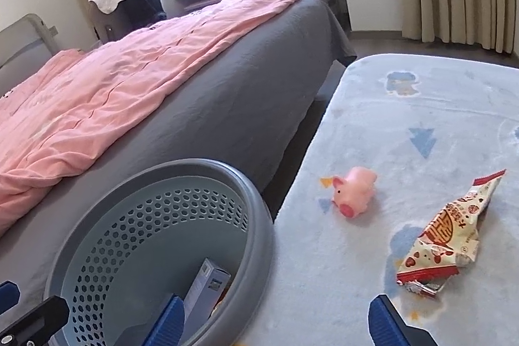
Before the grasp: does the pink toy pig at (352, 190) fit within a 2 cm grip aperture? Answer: no
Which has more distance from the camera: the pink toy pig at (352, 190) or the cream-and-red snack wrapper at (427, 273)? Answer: The pink toy pig, it's more distant.
